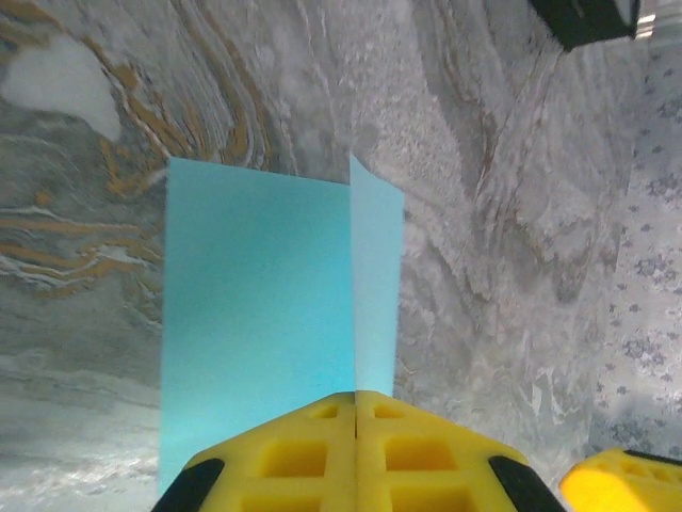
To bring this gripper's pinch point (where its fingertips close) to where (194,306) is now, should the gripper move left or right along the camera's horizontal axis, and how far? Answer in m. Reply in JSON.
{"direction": "left", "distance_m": 0.043}

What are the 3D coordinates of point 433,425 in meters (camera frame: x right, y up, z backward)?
(0.015, -0.029, -0.072)

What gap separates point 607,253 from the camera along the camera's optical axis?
0.47 metres

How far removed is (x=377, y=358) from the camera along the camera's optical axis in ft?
0.58

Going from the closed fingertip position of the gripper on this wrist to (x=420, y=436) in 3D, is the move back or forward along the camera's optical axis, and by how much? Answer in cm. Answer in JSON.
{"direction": "back", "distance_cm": 2.3}

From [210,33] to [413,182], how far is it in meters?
0.10

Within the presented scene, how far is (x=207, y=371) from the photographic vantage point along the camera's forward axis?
0.393 feet

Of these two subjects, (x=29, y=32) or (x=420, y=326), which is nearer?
(x=29, y=32)

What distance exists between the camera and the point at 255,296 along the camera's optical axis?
0.426 feet

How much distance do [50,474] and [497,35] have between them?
10.26 inches

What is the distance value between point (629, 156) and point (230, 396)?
561 mm

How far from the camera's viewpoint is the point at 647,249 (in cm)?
58.2

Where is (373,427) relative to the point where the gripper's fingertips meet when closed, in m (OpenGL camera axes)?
(0.003, 0.006, 0.021)

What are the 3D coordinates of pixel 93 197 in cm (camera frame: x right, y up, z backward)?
(-5.7, 1.3, -9.3)

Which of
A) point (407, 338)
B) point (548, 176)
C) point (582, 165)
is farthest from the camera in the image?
point (582, 165)

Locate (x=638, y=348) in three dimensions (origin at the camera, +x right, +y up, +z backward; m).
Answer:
(0.404, -0.126, -0.571)

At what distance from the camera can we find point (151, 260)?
10.4cm

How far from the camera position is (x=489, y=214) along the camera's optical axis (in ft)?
0.79

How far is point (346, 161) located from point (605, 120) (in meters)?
0.38

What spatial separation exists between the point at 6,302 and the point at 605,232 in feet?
1.69

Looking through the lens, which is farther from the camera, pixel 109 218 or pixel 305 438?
pixel 109 218

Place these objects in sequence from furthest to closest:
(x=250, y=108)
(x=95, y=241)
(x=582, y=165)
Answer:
1. (x=582, y=165)
2. (x=250, y=108)
3. (x=95, y=241)

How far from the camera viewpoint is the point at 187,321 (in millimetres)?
113

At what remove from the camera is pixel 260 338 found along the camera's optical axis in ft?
0.44

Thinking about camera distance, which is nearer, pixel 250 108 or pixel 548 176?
pixel 250 108

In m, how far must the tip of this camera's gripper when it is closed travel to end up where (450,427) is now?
0.03

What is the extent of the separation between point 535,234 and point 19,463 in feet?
0.98
